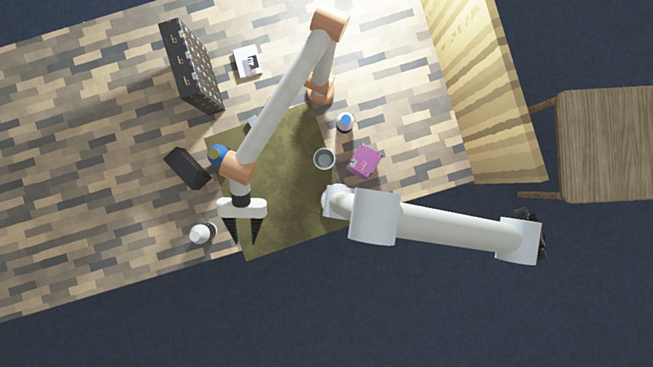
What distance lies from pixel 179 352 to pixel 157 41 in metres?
1.495

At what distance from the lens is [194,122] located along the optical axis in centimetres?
152.1

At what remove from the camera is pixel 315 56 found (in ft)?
3.545

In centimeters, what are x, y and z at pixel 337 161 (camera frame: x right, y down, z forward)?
(3.4, -7.1, 151.7)

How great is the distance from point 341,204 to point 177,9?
0.908 metres

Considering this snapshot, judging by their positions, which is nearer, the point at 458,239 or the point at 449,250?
the point at 458,239

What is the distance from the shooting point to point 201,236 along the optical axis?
1383 mm

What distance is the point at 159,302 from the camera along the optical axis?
2.298m

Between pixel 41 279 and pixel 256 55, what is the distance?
0.991 meters

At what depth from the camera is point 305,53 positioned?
3.534ft

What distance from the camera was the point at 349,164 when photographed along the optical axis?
1.315 meters

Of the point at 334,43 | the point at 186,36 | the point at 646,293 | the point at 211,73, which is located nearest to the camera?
the point at 334,43

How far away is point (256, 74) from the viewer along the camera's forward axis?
150.9cm

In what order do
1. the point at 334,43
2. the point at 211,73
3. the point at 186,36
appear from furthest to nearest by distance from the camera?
the point at 211,73, the point at 186,36, the point at 334,43

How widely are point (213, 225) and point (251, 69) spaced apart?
506mm

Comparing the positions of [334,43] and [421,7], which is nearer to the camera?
[334,43]

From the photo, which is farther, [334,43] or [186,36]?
[186,36]

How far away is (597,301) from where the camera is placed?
228.4cm

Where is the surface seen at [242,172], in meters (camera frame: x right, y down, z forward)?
(-0.204, -0.026, 1.152)

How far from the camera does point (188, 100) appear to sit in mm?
1265

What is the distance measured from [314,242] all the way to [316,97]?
98.3 centimetres

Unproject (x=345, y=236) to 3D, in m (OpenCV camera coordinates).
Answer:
(0.090, 0.255, 2.295)

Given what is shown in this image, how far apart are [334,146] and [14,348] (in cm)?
195.5
